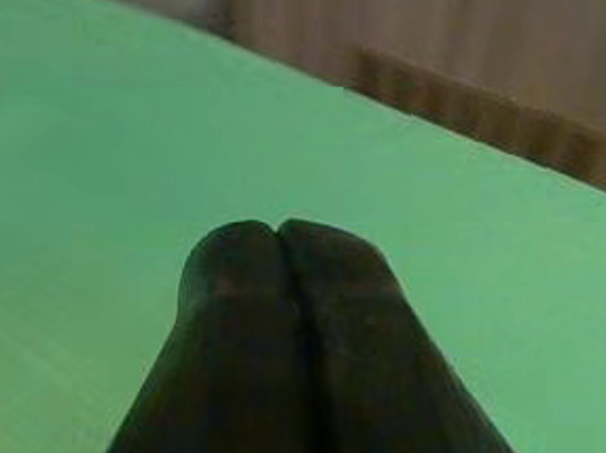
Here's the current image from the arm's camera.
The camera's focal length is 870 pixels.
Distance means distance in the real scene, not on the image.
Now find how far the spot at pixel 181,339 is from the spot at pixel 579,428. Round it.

19 centimeters

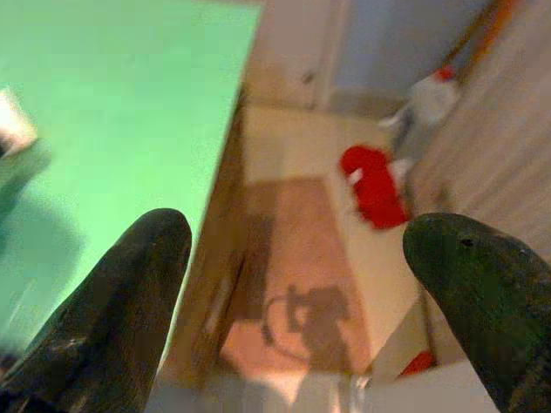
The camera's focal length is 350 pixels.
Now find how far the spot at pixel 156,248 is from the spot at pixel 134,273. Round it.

1 centimeter

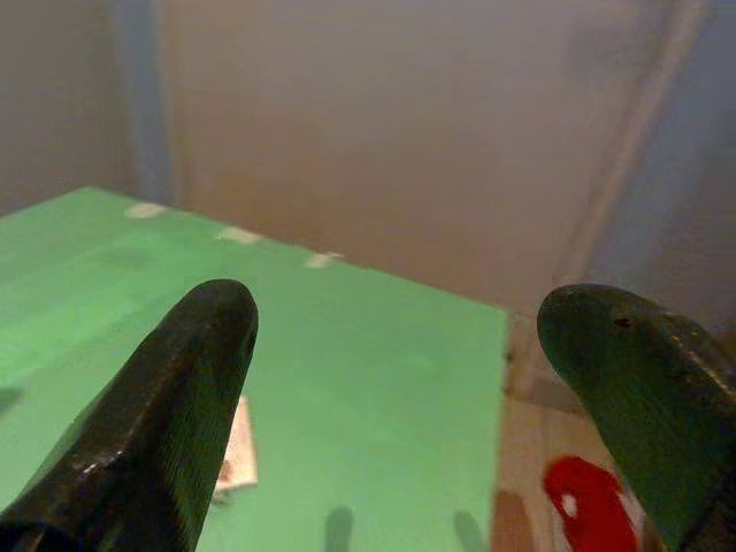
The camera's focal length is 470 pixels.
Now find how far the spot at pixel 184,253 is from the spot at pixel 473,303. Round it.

36 centimeters

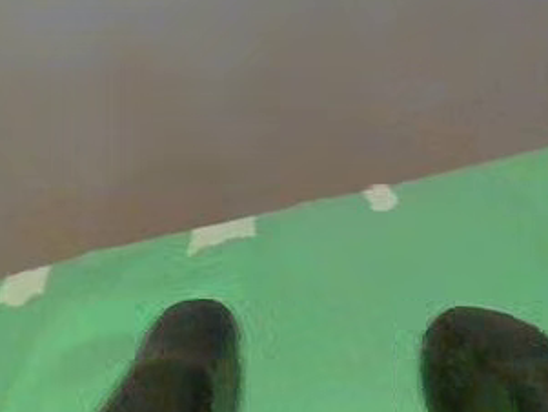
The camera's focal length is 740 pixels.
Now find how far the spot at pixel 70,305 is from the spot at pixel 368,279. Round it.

20 centimeters

